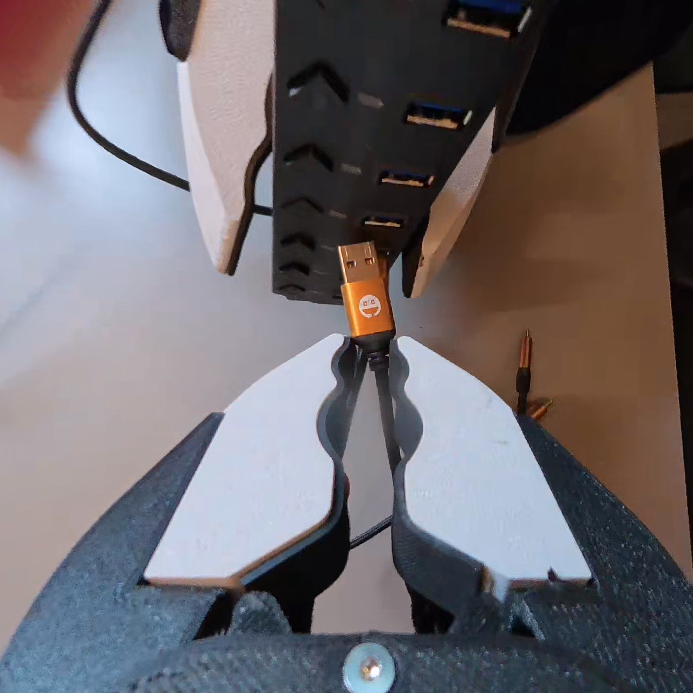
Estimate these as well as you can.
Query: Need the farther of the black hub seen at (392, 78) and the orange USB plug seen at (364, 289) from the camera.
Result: The orange USB plug.
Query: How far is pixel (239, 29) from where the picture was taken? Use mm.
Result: 120mm.
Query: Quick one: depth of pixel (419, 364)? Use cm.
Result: 11.1cm.
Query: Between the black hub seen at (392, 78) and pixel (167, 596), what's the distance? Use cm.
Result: 9.7cm.
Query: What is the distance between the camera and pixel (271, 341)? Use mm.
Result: 248mm.
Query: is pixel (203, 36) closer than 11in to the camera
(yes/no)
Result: Yes.
